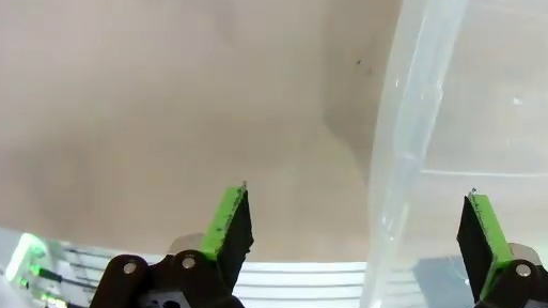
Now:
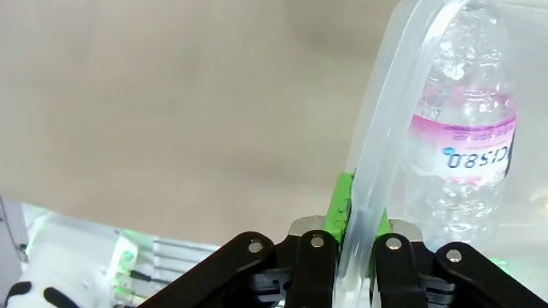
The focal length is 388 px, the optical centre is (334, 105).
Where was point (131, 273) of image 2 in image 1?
[41, 272]
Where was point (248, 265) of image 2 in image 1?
on the gripper
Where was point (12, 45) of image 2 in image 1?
out of view
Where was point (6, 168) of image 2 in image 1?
out of view
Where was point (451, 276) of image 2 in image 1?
on the gripper
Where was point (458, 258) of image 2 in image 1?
on the gripper
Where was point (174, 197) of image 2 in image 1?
out of view
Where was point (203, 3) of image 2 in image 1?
out of view
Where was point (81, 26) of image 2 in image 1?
out of view
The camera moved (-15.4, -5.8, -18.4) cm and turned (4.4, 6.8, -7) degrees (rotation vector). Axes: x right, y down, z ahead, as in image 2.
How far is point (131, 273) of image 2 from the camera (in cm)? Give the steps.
In image 1: (41, 272)
Lens distortion: too large to triangulate
Depth ≈ 50.6 cm
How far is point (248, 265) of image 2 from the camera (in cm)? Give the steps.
In image 1: it moves with the camera, so can't triangulate
Depth ≈ 9.6 cm
